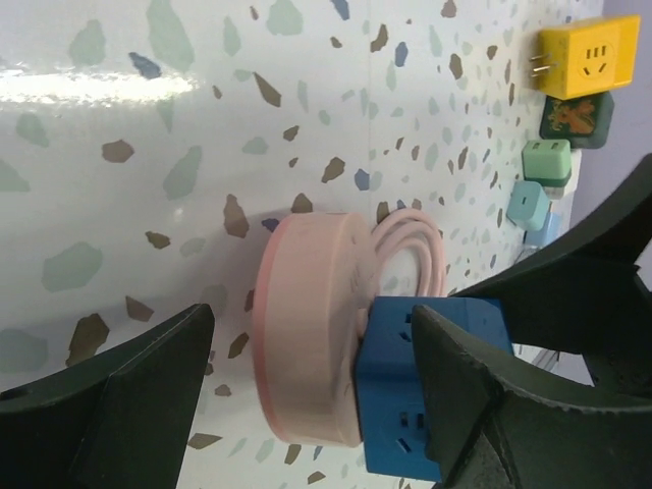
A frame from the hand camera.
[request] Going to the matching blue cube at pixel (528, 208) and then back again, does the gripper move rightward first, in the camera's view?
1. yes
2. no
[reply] 1
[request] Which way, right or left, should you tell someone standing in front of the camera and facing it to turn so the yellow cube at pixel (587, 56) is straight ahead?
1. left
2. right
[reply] 1
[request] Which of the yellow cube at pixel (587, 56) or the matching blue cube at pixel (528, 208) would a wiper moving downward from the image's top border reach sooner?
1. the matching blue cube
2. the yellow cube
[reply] 2
